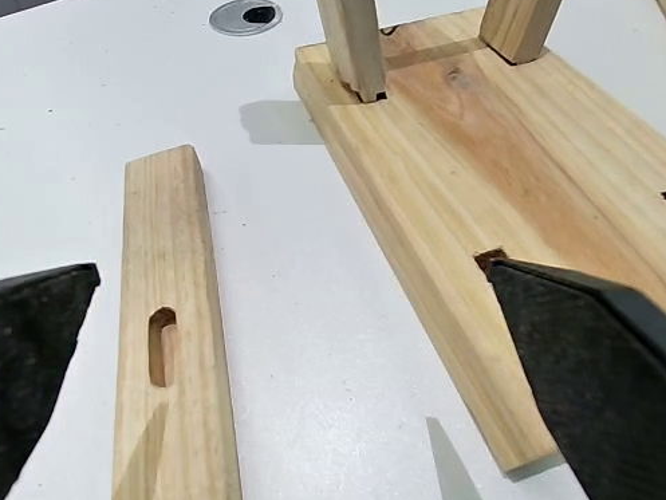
Prompt: what depth is the surface at (3, 237) at
Response: about 20.6 centimeters

Prompt: What's the distance to the surface at (198, 78) from the camera position?
Response: about 28.9 centimeters

Prompt: Can you tell if the surface at (422, 359) is closer to the camera than the surface at (524, 46)?
Response: yes

Prompt: In this picture, how far from the camera is the surface at (264, 209)?
Response: about 21.4 centimeters

Prompt: Camera distance of the surface at (580, 274)?
Response: about 7.4 centimeters

Prompt: Is the surface at (265, 319) less than 25 centimeters out from the lens?
Response: yes

